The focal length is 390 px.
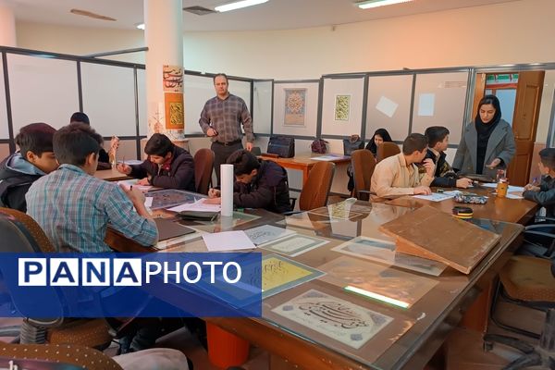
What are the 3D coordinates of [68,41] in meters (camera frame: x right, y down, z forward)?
(-3.62, -2.49, 6.77)

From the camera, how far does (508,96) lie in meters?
4.97

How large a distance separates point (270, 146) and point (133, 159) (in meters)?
1.63

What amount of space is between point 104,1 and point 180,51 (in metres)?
2.21

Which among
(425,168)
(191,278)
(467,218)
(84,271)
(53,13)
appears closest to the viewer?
(191,278)

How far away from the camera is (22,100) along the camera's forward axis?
3605 millimetres

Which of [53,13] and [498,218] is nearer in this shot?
[498,218]

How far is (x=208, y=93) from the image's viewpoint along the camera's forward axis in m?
5.33

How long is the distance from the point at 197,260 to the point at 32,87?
11.0 feet

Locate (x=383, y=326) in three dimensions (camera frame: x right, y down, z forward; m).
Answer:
(0.23, 0.31, 0.86)

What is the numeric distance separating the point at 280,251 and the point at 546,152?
2.26 m

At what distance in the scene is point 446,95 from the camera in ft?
14.7

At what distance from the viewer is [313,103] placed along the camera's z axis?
5.68 m

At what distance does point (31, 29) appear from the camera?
21.1 ft

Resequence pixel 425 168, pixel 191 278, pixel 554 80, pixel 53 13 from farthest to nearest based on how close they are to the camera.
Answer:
pixel 53 13 > pixel 554 80 > pixel 425 168 > pixel 191 278

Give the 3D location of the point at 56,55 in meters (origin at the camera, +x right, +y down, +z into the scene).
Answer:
(-2.12, -1.25, 3.75)

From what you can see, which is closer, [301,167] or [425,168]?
[425,168]

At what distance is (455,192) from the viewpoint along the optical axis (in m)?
2.74

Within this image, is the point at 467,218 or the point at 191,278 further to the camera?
the point at 467,218

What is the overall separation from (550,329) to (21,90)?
4.29 metres

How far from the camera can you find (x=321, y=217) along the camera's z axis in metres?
1.84

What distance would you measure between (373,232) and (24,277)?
1.24 metres

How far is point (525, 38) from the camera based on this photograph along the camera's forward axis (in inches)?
183
